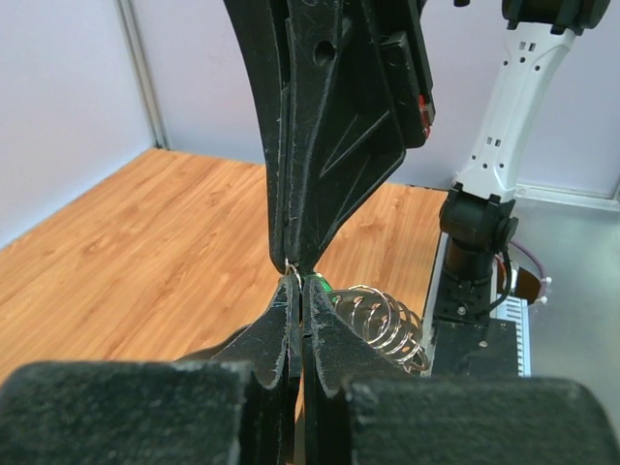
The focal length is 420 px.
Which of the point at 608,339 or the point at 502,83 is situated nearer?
the point at 502,83

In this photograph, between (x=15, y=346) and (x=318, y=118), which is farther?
(x=15, y=346)

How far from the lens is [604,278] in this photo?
606 millimetres

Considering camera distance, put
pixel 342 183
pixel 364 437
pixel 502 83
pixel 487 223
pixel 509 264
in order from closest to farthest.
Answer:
pixel 364 437, pixel 342 183, pixel 502 83, pixel 487 223, pixel 509 264

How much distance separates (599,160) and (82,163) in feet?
3.29

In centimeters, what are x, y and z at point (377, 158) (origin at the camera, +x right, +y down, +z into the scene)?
(3.0, -3.3, 18.6)

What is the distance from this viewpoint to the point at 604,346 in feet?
1.68

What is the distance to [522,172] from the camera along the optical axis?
2.666 ft

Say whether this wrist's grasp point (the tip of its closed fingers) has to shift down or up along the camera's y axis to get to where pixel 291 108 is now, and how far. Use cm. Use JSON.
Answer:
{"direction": "up", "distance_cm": 6.6}

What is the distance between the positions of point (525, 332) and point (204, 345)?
410 mm

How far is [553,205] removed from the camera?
0.76 m

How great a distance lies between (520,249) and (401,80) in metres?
0.58

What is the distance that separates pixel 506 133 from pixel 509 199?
80 millimetres

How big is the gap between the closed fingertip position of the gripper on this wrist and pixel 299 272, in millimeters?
7

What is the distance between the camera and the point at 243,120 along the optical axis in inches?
38.03

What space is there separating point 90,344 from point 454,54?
731mm

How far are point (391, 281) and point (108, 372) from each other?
60.7 centimetres

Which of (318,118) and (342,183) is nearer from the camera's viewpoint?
(318,118)

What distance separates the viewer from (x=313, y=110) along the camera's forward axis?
0.499 feet

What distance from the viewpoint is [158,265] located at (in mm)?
666

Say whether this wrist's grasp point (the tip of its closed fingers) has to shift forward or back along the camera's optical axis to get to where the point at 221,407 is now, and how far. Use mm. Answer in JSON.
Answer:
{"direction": "back", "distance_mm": 117}

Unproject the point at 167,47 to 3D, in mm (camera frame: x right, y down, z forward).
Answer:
(-318, -410, 925)

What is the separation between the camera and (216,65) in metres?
0.91

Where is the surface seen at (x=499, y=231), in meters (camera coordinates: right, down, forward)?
(0.233, -0.002, 0.516)

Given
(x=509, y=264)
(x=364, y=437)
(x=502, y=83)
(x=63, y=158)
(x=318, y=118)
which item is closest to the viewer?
(x=364, y=437)

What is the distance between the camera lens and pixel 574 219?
72.7 centimetres

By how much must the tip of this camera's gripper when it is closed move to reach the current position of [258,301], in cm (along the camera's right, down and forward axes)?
(-7.1, 8.0, 44.6)
